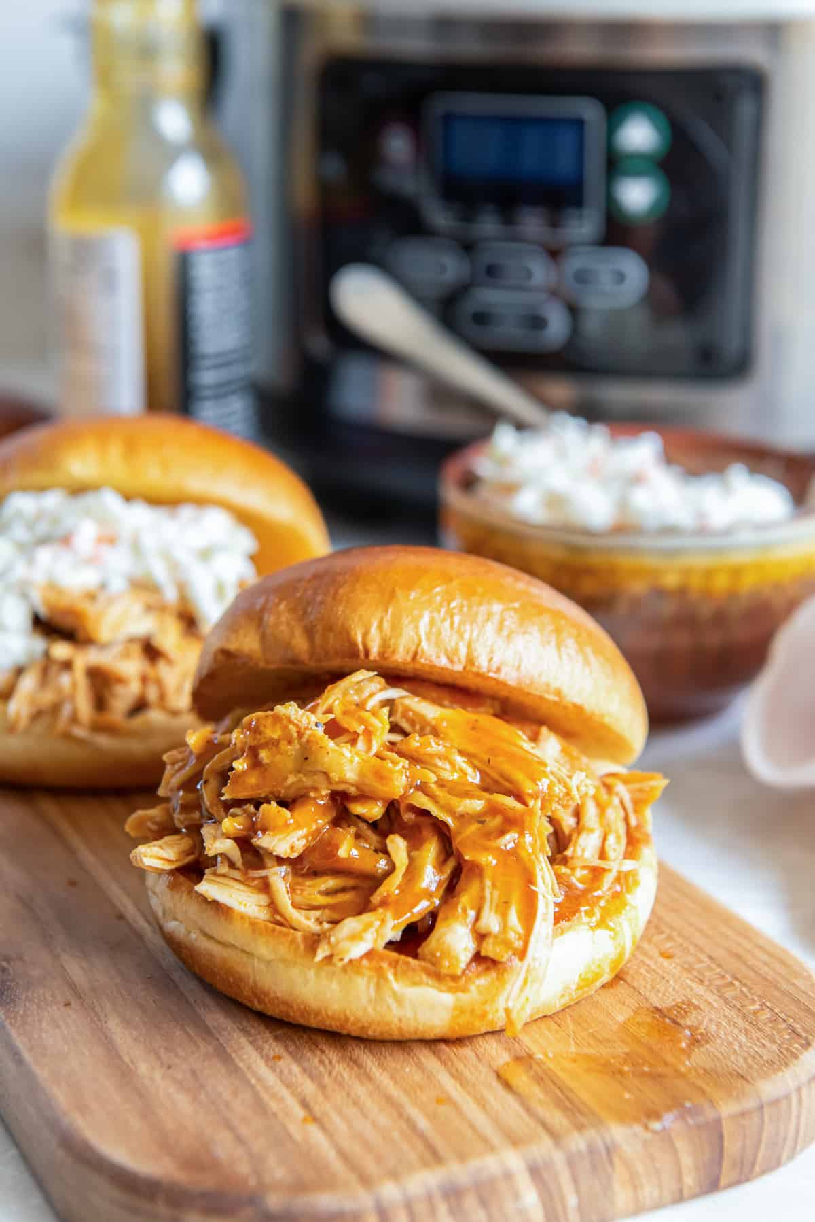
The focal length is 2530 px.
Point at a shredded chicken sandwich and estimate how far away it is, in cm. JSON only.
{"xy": [399, 828], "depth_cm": 55.3}
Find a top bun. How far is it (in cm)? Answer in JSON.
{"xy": [428, 643], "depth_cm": 55.7}
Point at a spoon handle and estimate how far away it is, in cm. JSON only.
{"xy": [423, 341], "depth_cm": 79.9}
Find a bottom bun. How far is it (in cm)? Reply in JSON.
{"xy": [389, 973], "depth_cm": 52.9}
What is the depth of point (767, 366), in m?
0.79
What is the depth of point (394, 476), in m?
0.84
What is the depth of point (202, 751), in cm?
58.0
